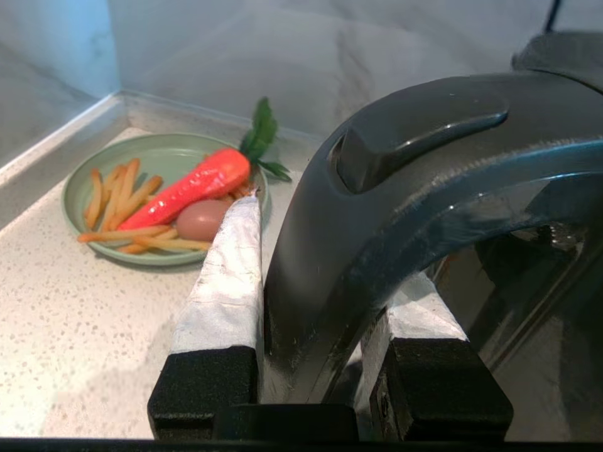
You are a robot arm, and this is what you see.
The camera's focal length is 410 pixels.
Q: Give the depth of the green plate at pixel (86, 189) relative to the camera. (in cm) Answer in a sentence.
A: Relative to the camera, the green plate at pixel (86, 189) sits at a depth of 41.0 centimeters.
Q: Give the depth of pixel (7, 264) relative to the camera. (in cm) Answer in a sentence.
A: Relative to the camera, pixel (7, 264) sits at a depth of 33.9 centimeters.
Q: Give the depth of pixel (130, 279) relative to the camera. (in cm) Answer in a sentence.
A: Relative to the camera, pixel (130, 279) sits at a depth of 35.0 centimeters.
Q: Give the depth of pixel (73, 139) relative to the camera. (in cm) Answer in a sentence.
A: Relative to the camera, pixel (73, 139) sits at a depth of 43.3 centimeters.
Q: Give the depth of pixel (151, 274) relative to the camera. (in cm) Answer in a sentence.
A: Relative to the camera, pixel (151, 274) sits at a depth of 35.7 centimeters.
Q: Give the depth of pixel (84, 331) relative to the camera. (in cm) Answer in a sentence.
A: Relative to the camera, pixel (84, 331) sits at a depth of 30.5 centimeters.
